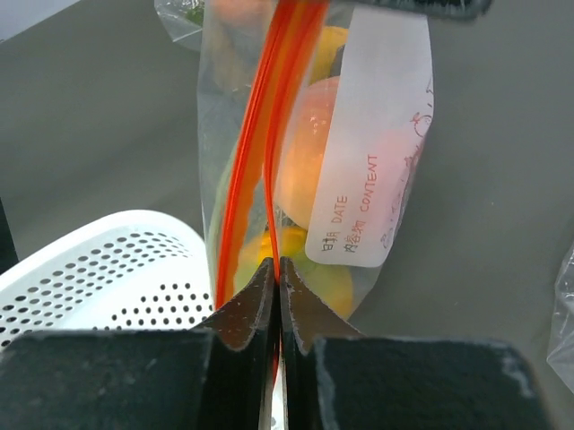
1. How far back from the lens is the white label @ x=372, y=143?
The depth is 0.156m.
2. Between the spot at x=124, y=239 and the spot at x=465, y=39, which is nearer the lens?
It's the spot at x=124, y=239.
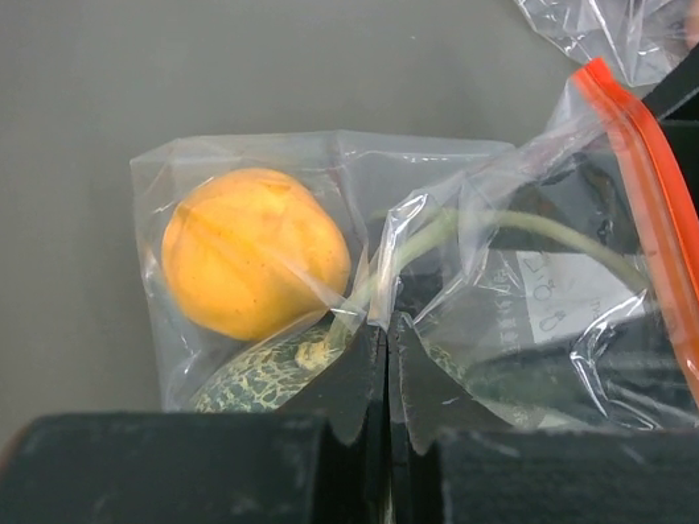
3. How far back from the lens is the red-orange zip strip @ x=675, y=272?
The depth is 0.114m.
4. Between the spot at x=180, y=281 and the spot at x=323, y=100, which is nearer the lens?
It's the spot at x=180, y=281.
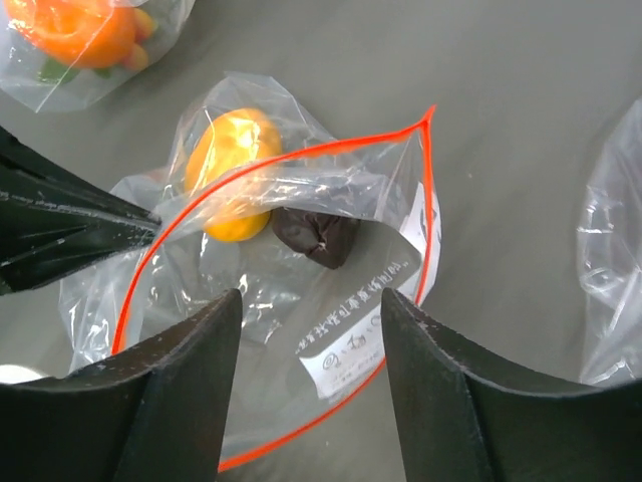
5. How far back from the lens is the bag @ x=351, y=291?
The depth is 0.266m.
6. Between the spot at x=600, y=352 and the spot at x=584, y=173, which is nearer the lens?
It's the spot at x=600, y=352.
